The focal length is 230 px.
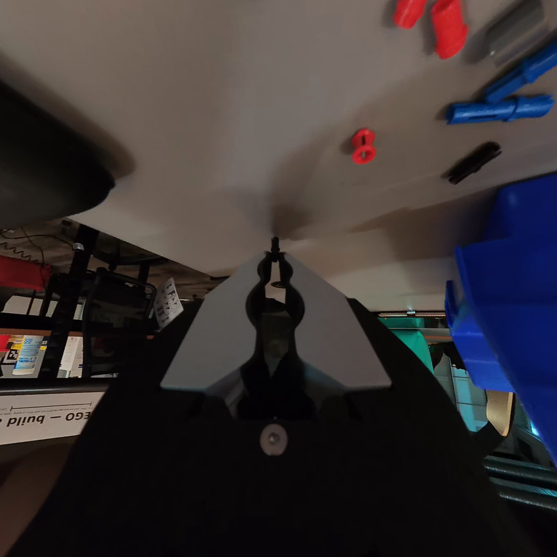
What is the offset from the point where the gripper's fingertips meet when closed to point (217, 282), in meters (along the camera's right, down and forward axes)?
(-0.071, 0.019, 0.123)

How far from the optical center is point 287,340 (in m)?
0.81

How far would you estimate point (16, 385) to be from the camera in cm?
36.4

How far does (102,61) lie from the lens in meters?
0.06

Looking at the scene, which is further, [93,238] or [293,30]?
[93,238]

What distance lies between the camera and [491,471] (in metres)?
4.22

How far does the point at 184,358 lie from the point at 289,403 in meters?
0.07

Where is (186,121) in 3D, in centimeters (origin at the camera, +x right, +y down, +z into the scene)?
(-3.0, -5.1, 7.7)

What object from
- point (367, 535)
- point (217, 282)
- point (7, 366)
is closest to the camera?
point (367, 535)

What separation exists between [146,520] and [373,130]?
11.1 cm

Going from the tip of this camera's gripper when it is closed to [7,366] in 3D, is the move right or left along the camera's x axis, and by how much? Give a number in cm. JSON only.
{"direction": "left", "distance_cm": 165.1}

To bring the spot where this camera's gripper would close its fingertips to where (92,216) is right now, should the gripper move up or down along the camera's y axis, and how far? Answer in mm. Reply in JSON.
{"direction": "up", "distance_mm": 22}

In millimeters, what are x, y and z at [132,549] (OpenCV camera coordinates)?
(-23, 43, 37)

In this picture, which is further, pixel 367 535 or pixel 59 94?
pixel 59 94

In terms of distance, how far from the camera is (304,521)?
0.04 metres

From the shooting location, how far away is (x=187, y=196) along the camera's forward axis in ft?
0.38

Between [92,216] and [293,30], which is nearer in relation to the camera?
[293,30]

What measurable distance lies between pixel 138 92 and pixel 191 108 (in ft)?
0.05

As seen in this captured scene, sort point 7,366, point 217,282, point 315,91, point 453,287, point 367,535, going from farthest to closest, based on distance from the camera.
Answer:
point 7,366, point 217,282, point 453,287, point 315,91, point 367,535

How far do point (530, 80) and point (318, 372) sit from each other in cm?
9.0

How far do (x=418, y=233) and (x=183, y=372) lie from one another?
0.15m

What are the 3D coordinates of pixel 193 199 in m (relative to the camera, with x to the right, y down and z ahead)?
(-0.043, -0.040, 0.119)

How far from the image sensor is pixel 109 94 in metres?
0.07

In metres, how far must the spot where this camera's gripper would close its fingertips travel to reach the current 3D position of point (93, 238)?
0.50

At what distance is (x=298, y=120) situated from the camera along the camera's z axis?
0.244 ft

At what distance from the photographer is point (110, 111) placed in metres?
0.07

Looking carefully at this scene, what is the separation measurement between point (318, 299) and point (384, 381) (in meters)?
0.04
